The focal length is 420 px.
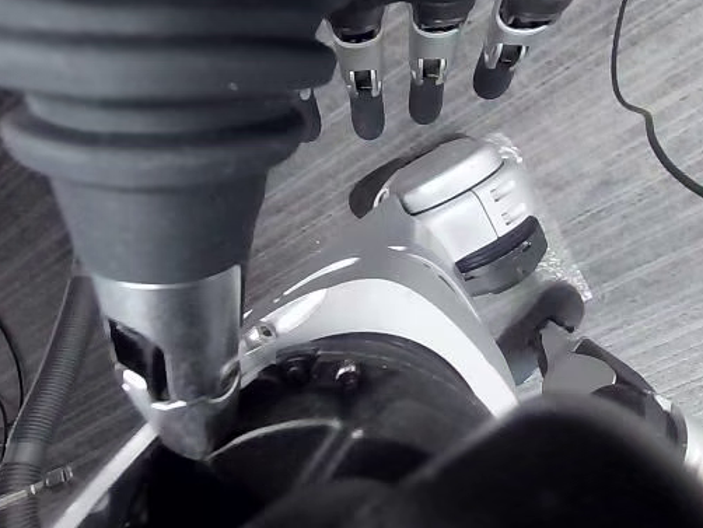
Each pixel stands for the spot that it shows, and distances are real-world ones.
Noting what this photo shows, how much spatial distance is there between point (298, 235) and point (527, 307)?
35.8 cm

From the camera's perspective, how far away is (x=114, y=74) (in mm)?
45

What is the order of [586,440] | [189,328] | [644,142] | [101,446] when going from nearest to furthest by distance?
[189,328], [586,440], [644,142], [101,446]

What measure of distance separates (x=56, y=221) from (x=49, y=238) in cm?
3.5

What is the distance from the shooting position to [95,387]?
0.769 meters

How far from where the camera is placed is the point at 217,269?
6.5 cm

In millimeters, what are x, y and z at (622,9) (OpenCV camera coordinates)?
(343, -323, 531)

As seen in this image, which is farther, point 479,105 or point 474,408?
point 479,105

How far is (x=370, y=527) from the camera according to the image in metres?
0.068

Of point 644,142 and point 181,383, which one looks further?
point 644,142

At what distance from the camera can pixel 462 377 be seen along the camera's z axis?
124 millimetres

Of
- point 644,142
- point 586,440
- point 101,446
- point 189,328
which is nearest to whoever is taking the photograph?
point 189,328

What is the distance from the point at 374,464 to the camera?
81 millimetres

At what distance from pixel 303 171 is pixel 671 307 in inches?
22.24

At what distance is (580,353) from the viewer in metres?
0.422

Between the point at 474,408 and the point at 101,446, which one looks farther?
the point at 101,446

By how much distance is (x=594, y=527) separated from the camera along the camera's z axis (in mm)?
87

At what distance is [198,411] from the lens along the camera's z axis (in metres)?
0.077

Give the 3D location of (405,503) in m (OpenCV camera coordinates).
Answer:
(0.009, 0.042, 0.076)

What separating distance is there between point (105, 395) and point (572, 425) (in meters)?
0.858

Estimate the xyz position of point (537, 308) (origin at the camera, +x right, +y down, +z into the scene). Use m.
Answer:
(0.274, 0.065, 0.632)

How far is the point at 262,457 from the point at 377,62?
156 mm

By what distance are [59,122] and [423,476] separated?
8.2 cm
